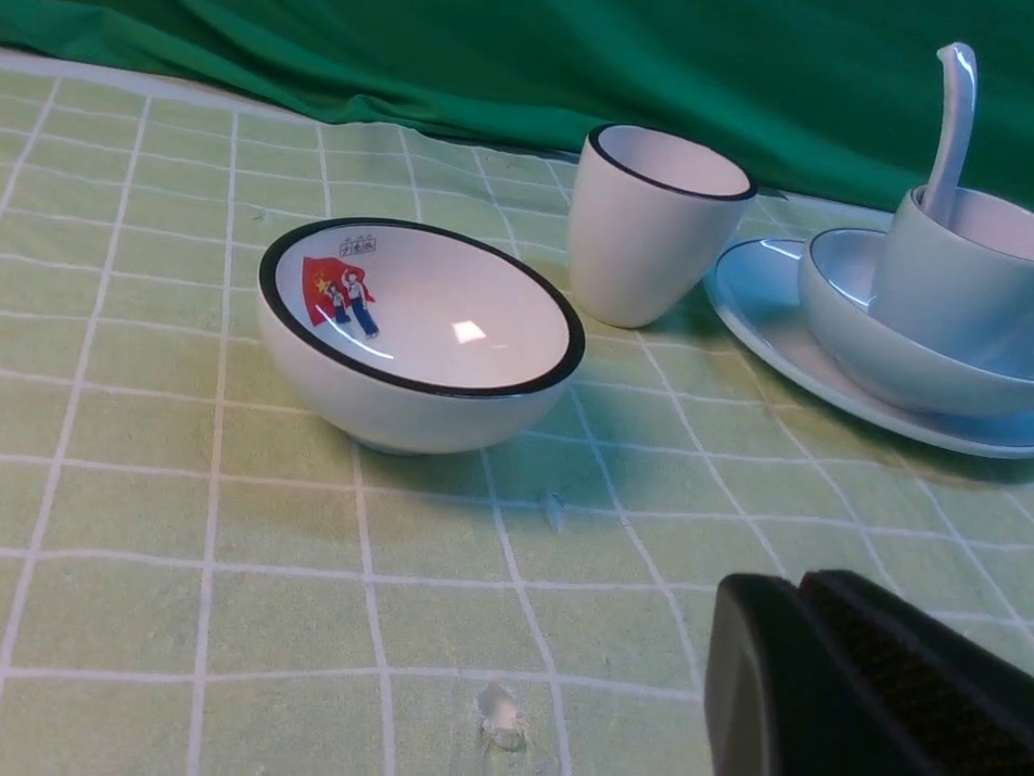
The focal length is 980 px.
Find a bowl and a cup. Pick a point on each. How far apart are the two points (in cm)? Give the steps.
Bowl: at (422, 334), depth ≈ 38.5 cm
Cup: at (663, 193), depth ≈ 40.8 cm
Gap across the image ≈ 11.7 cm
Depth gap = 40.8 − 38.5 = 2.3 cm
Total distance = √(gap across the image² + depth gap²) = √(11.7² + 2.3²) = 11.9 cm
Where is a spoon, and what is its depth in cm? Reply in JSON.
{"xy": [958, 55], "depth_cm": 42.8}
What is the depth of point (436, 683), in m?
0.274
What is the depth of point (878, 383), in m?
0.431
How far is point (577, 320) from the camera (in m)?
0.349
